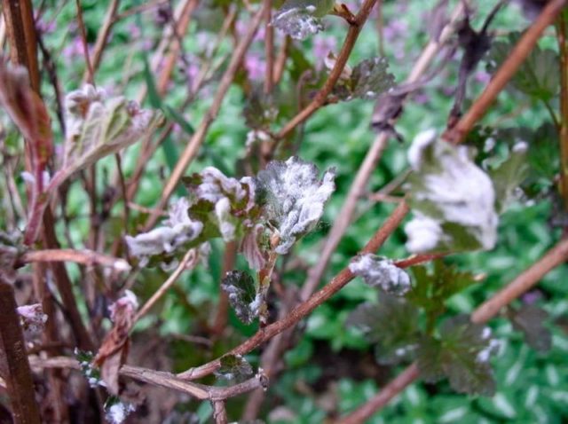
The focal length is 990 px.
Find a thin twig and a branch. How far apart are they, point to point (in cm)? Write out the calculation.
Thin twig: at (308, 303), depth ≈ 35.6 cm
Branch: at (162, 380), depth ≈ 34.4 cm
Offset across the image ≈ 5.7 cm
Depth offset = 35.6 - 34.4 = 1.2 cm
Total distance = √(offset across the image² + depth offset²) = √(5.7² + 1.2²) = 5.8 cm
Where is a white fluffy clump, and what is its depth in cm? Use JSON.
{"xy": [448, 195], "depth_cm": 29.5}
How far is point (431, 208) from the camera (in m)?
0.298
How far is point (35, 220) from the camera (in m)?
0.310
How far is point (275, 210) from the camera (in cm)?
36.1
